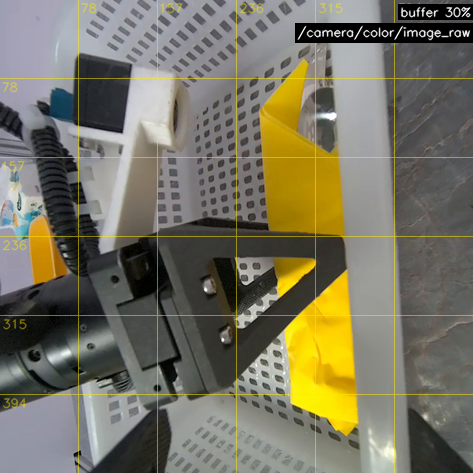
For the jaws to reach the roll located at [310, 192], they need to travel 1 in right, 2 in up and 4 in forward.
